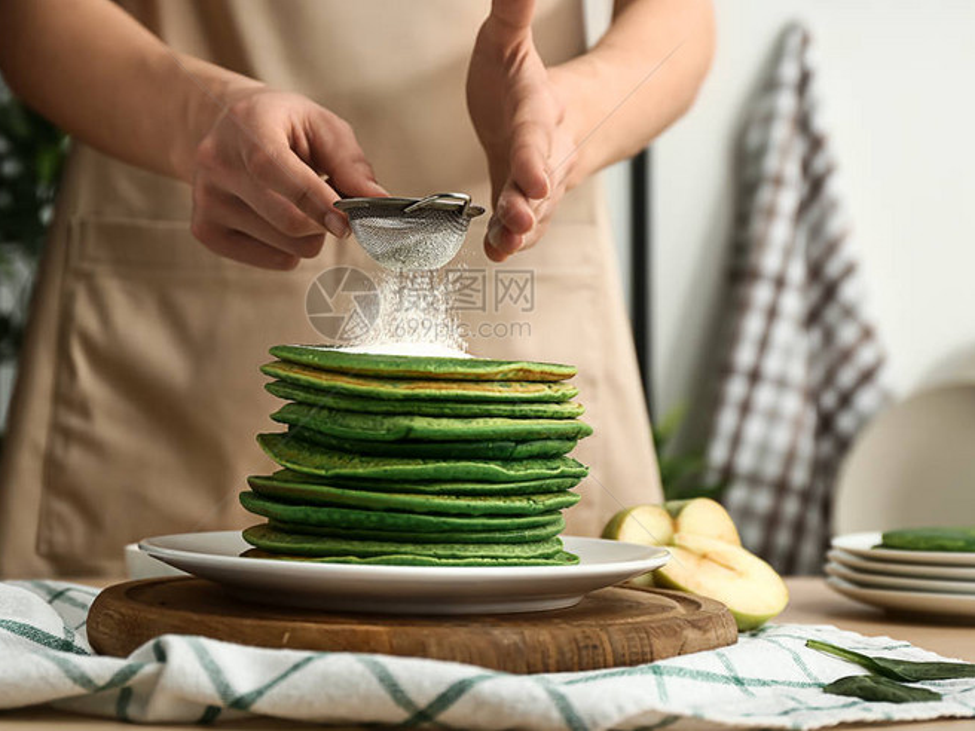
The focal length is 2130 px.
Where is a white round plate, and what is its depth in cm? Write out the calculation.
Location: (406, 580)
Edge pixels: (143, 548), (665, 562)
Apparent size = sqrt((665 - 143)**2 + (562 - 548)**2) = 522 px
Real size ~ 25.2 cm
Distance from the camera = focal length * real size / apparent size = 2130 * 25.2 / 522 = 102.8 cm
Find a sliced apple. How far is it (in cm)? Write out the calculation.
Location: (724, 578)
Edge pixels: (669, 551), (785, 605)
Apparent size = sqrt((785 - 669)**2 + (605 - 551)**2) = 128 px
Real size ~ 7.2 cm
Distance from the camera = focal length * real size / apparent size = 2130 * 7.2 / 128 = 119.8 cm
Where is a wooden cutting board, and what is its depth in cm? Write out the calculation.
Location: (436, 639)
Edge pixels: (88, 617), (734, 635)
Apparent size = sqrt((734 - 88)**2 + (635 - 617)**2) = 646 px
Real size ~ 30.8 cm
Distance from the camera = focal length * real size / apparent size = 2130 * 30.8 / 646 = 101.6 cm
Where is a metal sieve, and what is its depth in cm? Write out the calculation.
Location: (410, 228)
Edge pixels: (350, 228), (468, 229)
Apparent size = sqrt((468 - 350)**2 + (229 - 228)**2) = 118 px
Real size ~ 6.3 cm
Distance from the camera = focal length * real size / apparent size = 2130 * 6.3 / 118 = 113.7 cm
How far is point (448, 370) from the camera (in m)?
1.07
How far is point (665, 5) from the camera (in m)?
1.58
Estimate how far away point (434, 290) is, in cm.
116.8
